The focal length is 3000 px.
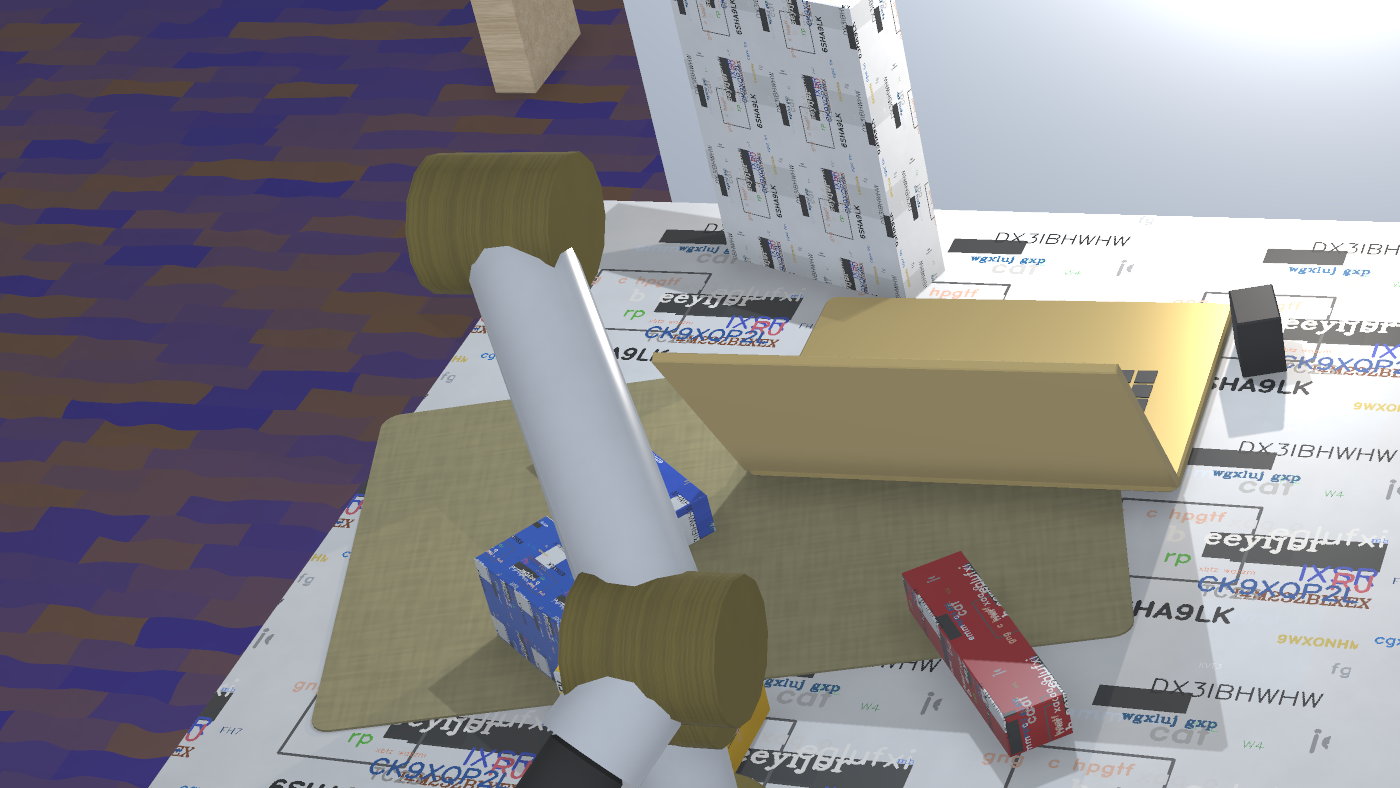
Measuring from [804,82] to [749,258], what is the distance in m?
0.228

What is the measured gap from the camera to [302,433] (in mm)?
3692

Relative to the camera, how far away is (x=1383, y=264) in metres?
2.457

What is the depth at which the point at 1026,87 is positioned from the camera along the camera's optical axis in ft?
9.273

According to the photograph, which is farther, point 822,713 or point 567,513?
point 822,713

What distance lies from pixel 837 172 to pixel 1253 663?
2.039ft

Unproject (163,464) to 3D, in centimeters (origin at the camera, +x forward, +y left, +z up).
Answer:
(369.8, 66.0, -8.7)

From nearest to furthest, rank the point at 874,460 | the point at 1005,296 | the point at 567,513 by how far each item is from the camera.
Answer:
the point at 567,513 → the point at 874,460 → the point at 1005,296

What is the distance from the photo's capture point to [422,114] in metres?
4.310

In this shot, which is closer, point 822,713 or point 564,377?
point 564,377

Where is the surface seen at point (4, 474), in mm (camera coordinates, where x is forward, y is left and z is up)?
(3753, 869, -101)

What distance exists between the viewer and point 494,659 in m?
2.266

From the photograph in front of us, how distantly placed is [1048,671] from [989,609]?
0.277ft

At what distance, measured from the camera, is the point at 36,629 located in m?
3.468

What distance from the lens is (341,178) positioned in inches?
165.46

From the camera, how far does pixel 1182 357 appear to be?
93.83 inches

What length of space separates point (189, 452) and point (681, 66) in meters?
1.047
